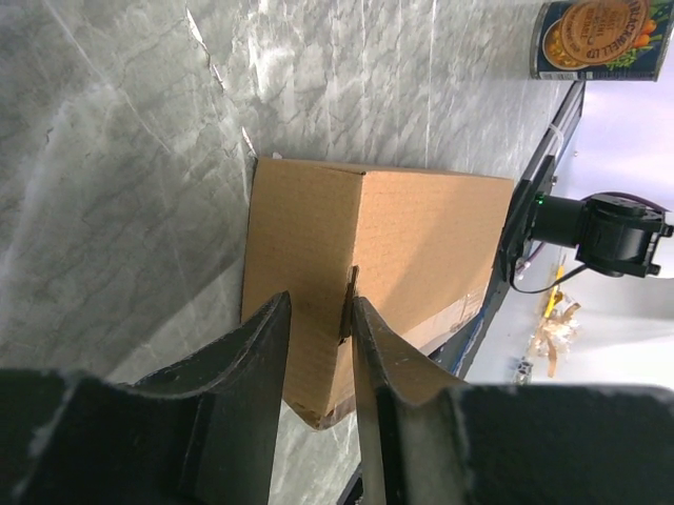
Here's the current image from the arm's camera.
How far back is the surface at column 275, row 405 relative to the surface at column 24, row 399, as seen by the camera?
Approx. 81 millimeters.
What is the distance between the camera and the surface at column 673, row 320?
Approx. 984 millimeters.
Along the viewing direction, how far away is the surface at column 508, row 227?
Approx. 512 millimeters.
How far does the surface at column 33, row 316 lie from the point of view of this shot?
Approx. 113 millimeters.
Distance of the surface at column 344, row 102 from the lens?
Approx. 197 millimeters.
what depth is the surface at column 651, row 237 at
Approx. 452 millimeters.
